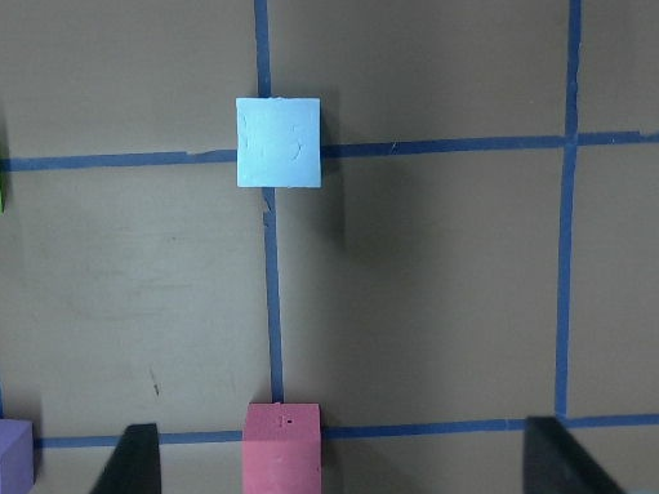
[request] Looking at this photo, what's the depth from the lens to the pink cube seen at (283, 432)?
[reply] It's 0.477 metres away.
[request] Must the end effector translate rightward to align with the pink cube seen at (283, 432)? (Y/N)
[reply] N.
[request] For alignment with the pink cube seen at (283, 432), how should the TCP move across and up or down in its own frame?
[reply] The gripper should go 0.019 metres to the left and 0.147 metres down.
